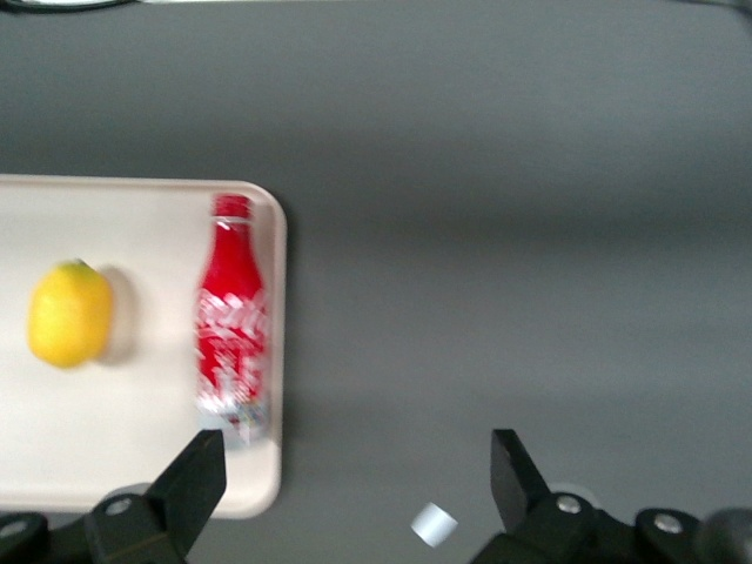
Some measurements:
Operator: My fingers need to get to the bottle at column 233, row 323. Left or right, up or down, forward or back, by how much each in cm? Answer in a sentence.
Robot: The bottle at column 233, row 323 is 9.9 cm left, 0.1 cm up and 17.4 cm forward.
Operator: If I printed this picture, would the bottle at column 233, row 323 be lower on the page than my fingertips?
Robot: No.
